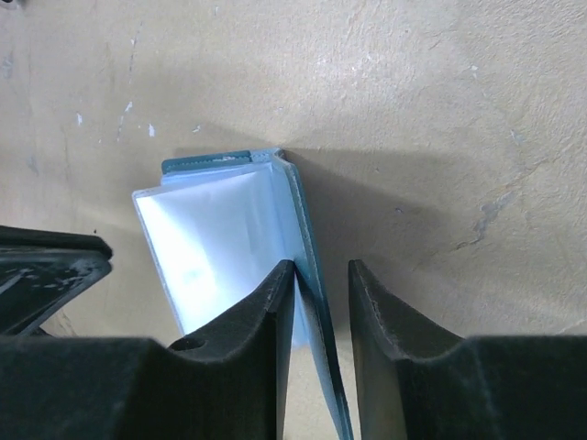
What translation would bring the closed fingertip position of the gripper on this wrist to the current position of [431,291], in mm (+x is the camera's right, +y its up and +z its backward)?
(49, -13, -16)

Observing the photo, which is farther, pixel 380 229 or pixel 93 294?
pixel 93 294

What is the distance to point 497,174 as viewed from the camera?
138 millimetres

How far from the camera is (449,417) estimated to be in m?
0.041

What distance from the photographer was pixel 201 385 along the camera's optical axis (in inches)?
1.89

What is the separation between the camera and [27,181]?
339mm

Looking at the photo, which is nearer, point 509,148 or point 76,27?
point 509,148

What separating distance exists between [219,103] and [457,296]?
0.144 meters

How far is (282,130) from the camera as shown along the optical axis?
18.6 centimetres

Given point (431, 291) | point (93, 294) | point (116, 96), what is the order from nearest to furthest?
point (431, 291), point (116, 96), point (93, 294)

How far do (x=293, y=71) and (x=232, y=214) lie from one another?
7.0cm

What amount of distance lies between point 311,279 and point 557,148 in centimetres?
9.8

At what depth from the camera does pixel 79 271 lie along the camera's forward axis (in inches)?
7.83

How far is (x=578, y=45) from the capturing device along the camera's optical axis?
116 mm

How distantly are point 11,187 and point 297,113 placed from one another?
30.1 cm

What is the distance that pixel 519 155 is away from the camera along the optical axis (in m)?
0.133

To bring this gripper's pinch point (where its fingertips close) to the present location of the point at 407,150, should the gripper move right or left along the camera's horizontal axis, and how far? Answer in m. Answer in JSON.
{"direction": "right", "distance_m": 0.035}

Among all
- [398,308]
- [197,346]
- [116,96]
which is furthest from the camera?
[116,96]

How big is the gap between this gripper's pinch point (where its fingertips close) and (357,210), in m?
0.039

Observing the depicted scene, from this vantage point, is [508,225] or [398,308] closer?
[398,308]

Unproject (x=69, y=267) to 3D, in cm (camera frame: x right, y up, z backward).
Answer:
(-10.6, -2.2, -19.6)

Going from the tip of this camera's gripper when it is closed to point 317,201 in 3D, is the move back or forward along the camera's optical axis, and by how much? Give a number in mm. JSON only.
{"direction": "forward", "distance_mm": 36}

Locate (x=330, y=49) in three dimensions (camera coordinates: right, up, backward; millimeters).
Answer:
(15, 69, -162)

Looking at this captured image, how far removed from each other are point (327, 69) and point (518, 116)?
0.250 feet

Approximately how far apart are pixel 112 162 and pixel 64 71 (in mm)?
66

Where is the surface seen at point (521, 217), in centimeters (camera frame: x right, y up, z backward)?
(8.3, 0.1, -13.8)

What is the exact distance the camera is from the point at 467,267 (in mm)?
154
